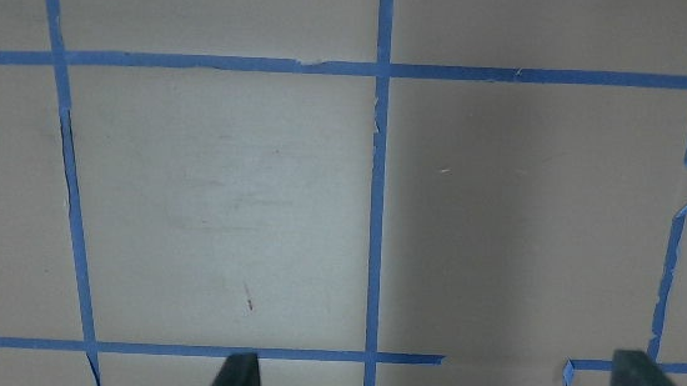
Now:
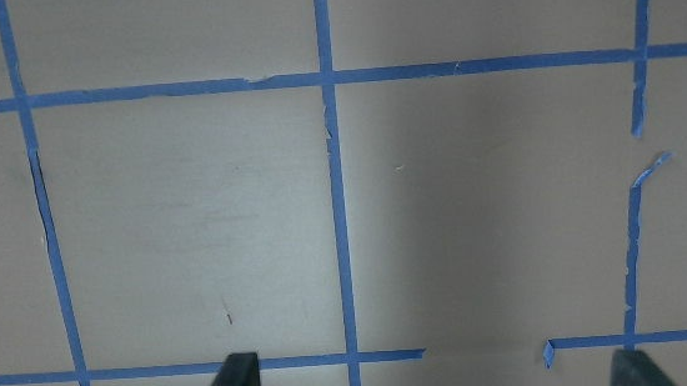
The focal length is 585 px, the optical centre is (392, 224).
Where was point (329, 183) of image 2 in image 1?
[370, 177]
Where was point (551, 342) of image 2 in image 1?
[572, 363]
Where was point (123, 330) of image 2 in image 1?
[138, 304]
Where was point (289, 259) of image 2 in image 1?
[319, 250]
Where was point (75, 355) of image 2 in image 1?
[85, 324]
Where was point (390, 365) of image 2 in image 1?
[407, 368]
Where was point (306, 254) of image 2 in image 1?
[337, 247]
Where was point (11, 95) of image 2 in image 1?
[49, 48]
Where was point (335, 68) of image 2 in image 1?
[392, 60]
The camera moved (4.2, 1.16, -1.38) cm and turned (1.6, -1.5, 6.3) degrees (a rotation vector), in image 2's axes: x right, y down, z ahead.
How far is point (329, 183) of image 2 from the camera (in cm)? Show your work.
In image 1: (370, 177)
Lens distortion: small
Without the rotation = (370, 177) rotated by (-1.6, 1.5, -6.3) degrees = (381, 195)
Shift in x = 381 − 329 = 52 px
Pixels from centre = 381 − 392 = -11 px
Depth = (focal length × move right − pixels from centre × move ahead) ÷ shift = (585 × 4.2 − (-11) × (-1.38)) ÷ 52 = (2457 − 15.18) ÷ 52 = 2441.82 ÷ 52 = 47.0 cm
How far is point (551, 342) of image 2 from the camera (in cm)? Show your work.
In image 1: (572, 363)
Lens distortion: small
Without the rotation = (572, 363) rotated by (-1.6, 1.5, -6.3) degrees = (605, 360)
Shift in x = 605 − 551 = 54 px
Pixels from centre = 605 − 392 = 213 px
Depth = (focal length × move right − pixels from centre × move ahead) ÷ shift = (585 × 4.2 − 213 × (-1.38)) ÷ 54 = (2457 − (-293.94)) ÷ 54 = 2750.94 ÷ 54 = 50.9 cm
